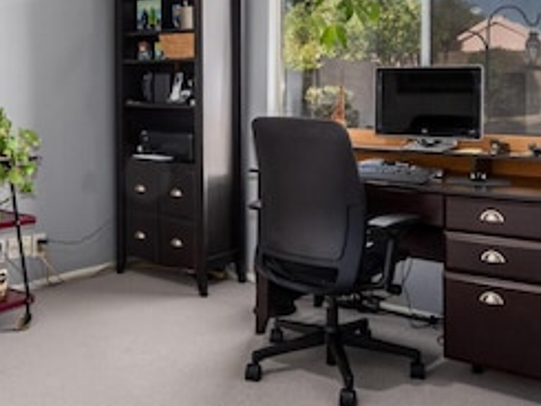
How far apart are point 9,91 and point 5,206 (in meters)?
0.67

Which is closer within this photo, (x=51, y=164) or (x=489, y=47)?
(x=489, y=47)

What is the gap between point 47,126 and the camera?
414 cm

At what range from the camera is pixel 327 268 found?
9.13ft

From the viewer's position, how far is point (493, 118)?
3.52 m

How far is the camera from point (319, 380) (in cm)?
297

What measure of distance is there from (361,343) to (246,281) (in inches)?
56.1

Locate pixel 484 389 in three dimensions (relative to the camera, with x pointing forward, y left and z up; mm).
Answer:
(2905, -858, -727)

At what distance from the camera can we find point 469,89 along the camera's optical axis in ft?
10.3

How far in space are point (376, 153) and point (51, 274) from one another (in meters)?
2.15

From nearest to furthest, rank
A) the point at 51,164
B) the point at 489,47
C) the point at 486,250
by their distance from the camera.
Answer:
the point at 486,250 < the point at 489,47 < the point at 51,164

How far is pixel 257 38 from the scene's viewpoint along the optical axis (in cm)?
427

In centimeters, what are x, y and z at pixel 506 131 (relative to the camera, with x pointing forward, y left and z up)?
(348, -120, 38)

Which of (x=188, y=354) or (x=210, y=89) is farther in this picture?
(x=210, y=89)

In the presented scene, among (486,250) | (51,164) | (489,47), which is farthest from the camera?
(51,164)

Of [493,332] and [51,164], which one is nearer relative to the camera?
[493,332]

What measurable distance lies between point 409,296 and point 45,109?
94.5 inches

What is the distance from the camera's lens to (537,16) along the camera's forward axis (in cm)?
331

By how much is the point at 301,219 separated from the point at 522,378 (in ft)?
3.74

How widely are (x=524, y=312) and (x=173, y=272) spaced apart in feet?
8.15

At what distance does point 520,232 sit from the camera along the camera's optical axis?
8.87 ft

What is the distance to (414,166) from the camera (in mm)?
3343

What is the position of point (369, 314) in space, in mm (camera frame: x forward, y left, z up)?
(3855, -538, -582)
